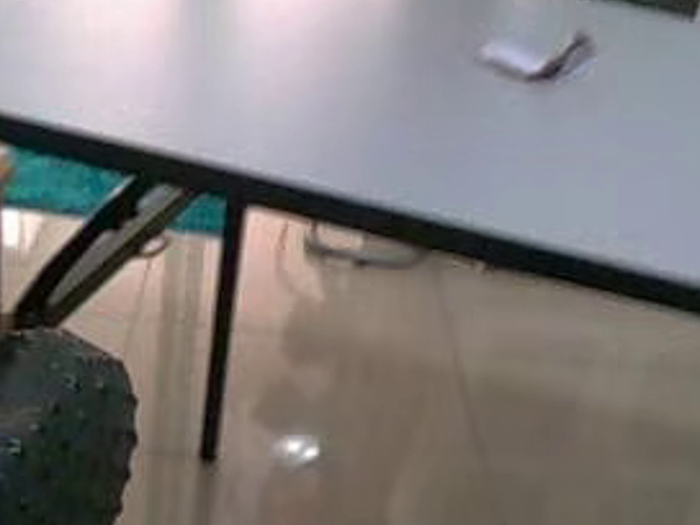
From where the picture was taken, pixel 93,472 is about 9cm away.
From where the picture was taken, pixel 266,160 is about 56cm away.
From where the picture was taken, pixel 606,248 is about 52cm away.
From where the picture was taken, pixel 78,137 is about 56cm away.
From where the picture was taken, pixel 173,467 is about 133cm away.
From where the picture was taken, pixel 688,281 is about 50cm away.
